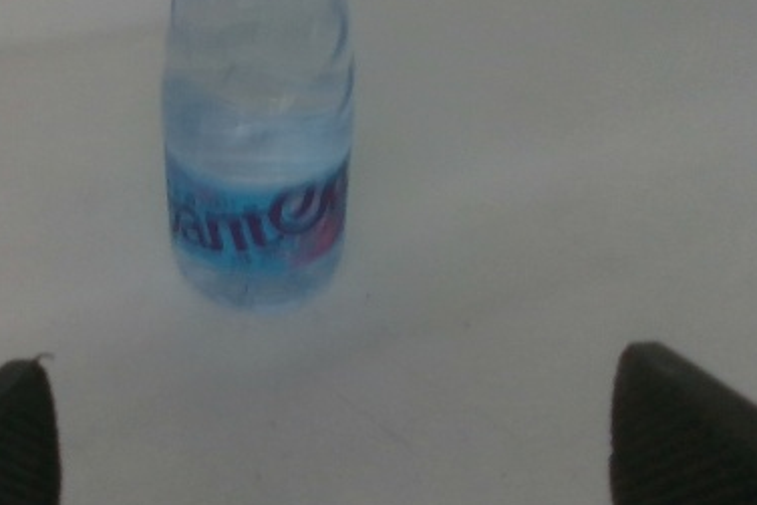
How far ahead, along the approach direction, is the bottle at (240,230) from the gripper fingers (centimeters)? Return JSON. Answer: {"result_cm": 17.0}
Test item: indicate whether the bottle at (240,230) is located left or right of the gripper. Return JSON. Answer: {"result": "left"}
